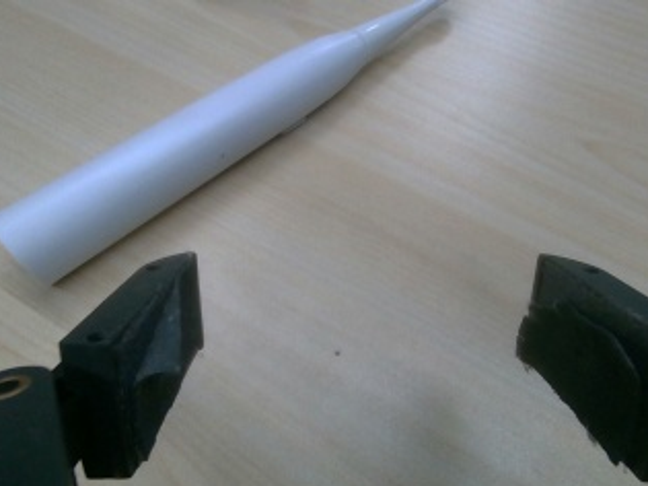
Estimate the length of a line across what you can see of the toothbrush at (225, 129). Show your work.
Physical size ≈ 2.5 cm
Edges: (206, 95), (241, 157)
Apparent size = √((241 − 206)² + (157 − 95)²) = 71 px
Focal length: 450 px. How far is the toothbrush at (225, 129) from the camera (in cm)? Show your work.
Depth = focal length × physical size / apparent size = 450 × 2.5 / 71 = 15.8 cm
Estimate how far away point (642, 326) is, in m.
0.066
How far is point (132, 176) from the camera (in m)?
0.144
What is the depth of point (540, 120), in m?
0.198
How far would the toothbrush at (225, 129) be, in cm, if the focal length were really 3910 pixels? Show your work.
Depth = focal length × physical size / apparent size = 3910 × 2.5 / 71 = 137.7 cm
